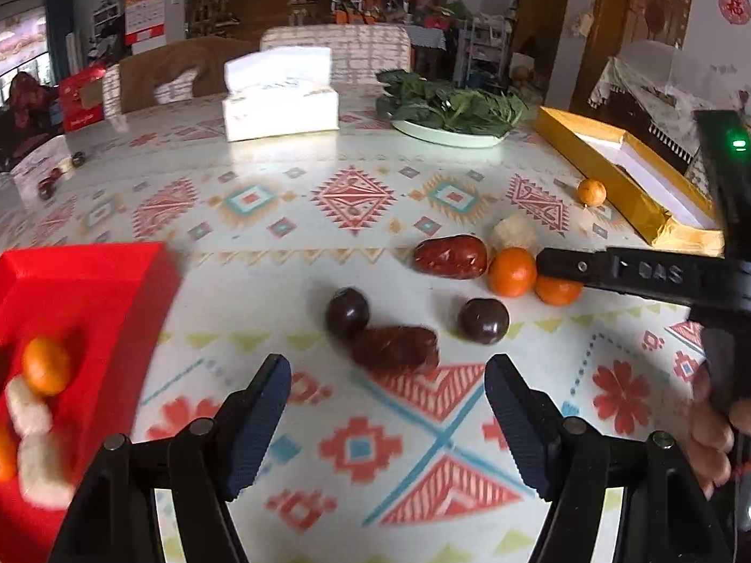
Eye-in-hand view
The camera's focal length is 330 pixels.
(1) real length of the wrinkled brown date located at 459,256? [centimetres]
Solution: The longest side of the wrinkled brown date located at 459,256 is approximately 4.7 centimeters.
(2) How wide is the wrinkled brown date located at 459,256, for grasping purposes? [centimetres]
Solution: The wrinkled brown date located at 459,256 has a width of 2.5 centimeters.
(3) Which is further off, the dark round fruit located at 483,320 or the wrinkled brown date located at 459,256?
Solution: Of the dark round fruit located at 483,320 and the wrinkled brown date located at 459,256, the one sitting further away is the wrinkled brown date.
